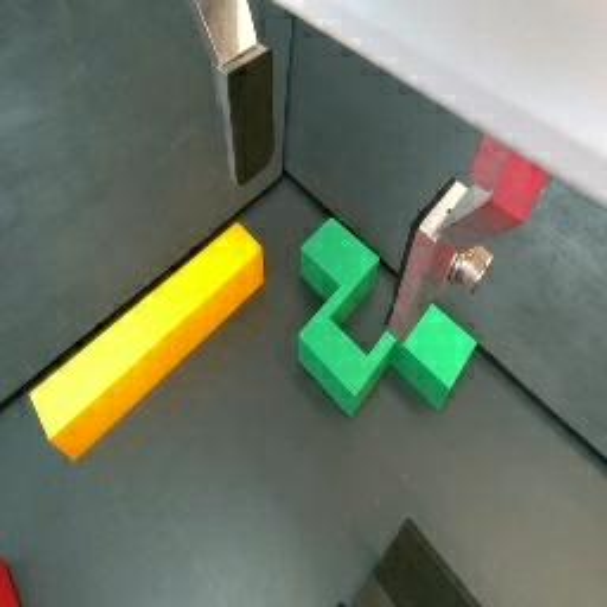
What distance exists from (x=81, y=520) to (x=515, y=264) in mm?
359

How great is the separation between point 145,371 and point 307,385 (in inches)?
5.21

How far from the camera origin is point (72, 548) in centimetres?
25.9

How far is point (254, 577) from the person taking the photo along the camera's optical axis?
9.90 inches

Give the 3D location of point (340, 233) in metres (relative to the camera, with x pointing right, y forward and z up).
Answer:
(0.042, 0.357, 0.052)

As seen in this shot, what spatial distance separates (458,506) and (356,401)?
93mm

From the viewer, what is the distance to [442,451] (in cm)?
29.1

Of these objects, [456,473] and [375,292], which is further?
[375,292]

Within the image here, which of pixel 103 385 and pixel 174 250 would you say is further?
pixel 174 250

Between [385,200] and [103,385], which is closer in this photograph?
[103,385]

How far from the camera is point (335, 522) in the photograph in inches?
10.53

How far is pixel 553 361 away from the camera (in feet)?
0.962

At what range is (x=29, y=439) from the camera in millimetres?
295

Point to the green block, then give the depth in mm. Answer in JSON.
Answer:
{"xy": [342, 354], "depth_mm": 297}

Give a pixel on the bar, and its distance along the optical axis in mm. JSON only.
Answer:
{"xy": [155, 340], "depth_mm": 295}

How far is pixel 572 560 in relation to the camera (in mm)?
257

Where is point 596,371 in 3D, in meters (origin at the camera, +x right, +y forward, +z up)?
(0.217, 0.266, -0.035)

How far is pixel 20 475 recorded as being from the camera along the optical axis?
282 mm

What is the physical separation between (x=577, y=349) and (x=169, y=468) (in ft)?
1.032
